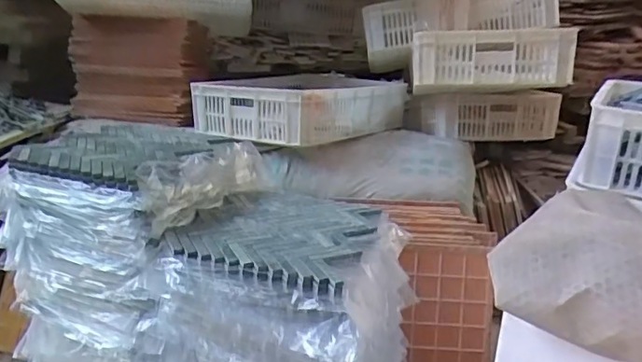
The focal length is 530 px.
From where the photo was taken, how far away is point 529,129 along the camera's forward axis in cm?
160.6

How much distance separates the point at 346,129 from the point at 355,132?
4.6 centimetres

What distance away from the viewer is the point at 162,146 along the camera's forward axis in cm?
77.7

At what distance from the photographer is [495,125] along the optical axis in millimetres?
1557

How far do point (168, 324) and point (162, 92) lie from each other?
2.384ft

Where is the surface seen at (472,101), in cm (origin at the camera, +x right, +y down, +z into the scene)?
(42.7, -22.5, 147.8)

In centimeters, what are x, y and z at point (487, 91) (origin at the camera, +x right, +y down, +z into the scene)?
(46.8, -25.0, 147.5)

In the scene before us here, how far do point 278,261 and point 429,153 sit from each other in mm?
765

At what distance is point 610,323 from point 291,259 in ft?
1.11

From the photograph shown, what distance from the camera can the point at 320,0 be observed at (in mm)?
1351

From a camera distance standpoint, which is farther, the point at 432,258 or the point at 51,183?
the point at 432,258

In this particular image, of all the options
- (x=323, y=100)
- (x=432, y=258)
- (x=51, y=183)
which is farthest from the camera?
(x=323, y=100)

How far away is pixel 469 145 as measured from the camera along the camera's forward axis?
1.46m

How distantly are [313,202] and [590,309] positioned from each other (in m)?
0.42

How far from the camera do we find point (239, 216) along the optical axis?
0.74 meters

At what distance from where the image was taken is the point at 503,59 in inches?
49.06

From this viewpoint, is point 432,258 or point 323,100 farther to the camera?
point 323,100

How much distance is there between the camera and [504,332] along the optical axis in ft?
2.00

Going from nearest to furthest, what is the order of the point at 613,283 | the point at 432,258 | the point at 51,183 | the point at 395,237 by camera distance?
1. the point at 613,283
2. the point at 51,183
3. the point at 395,237
4. the point at 432,258

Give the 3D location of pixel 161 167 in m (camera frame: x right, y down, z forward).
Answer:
(-0.208, -0.018, 0.688)

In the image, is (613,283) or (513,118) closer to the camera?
(613,283)

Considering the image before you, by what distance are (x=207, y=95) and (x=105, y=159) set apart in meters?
0.51

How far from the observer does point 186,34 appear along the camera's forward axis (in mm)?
1226
